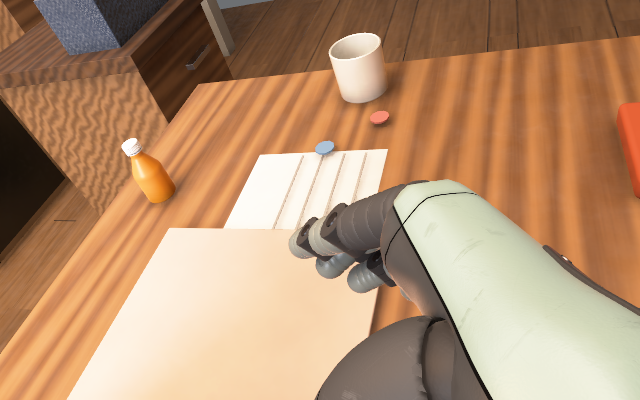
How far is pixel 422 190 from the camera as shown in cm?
13.3

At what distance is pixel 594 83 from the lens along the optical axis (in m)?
0.729

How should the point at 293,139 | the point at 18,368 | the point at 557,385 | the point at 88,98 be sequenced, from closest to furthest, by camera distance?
the point at 557,385 < the point at 18,368 < the point at 293,139 < the point at 88,98

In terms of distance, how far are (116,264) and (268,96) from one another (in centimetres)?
43.1

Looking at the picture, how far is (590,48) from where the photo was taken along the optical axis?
2.605 ft

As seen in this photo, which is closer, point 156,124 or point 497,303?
point 497,303

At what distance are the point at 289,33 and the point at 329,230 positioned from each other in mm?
2970

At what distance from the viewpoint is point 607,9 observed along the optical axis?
2.226 m

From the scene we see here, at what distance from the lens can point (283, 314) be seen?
1.869ft

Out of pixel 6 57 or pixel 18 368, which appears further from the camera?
pixel 6 57

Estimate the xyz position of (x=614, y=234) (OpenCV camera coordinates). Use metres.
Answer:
(0.325, 0.038, 0.539)

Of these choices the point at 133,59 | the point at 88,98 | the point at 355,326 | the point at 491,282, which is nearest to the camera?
the point at 491,282

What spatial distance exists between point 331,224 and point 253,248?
49.0 centimetres

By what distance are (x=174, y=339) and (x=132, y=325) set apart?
72mm

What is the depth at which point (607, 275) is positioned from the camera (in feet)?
1.662

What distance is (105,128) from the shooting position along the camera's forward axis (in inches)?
65.12

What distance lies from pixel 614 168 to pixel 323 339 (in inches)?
16.31

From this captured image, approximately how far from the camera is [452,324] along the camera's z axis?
0.094m

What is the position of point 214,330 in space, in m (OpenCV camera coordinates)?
(-0.125, 0.155, 0.580)

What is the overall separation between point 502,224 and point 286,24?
317.0 cm

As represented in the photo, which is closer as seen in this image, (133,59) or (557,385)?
(557,385)

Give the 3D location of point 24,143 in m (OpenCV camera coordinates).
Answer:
(-1.292, -0.247, 2.136)

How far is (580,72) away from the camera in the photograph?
75.7cm
